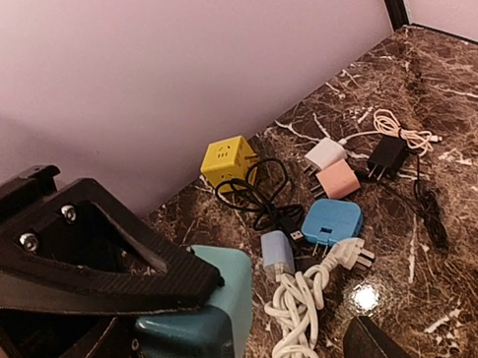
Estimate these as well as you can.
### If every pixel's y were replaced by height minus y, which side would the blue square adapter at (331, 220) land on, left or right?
right

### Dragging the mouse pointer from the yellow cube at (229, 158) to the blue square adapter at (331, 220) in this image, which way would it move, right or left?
right

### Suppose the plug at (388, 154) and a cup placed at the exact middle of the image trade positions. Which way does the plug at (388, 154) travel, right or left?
left

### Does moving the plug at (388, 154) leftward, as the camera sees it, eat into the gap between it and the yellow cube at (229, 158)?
yes

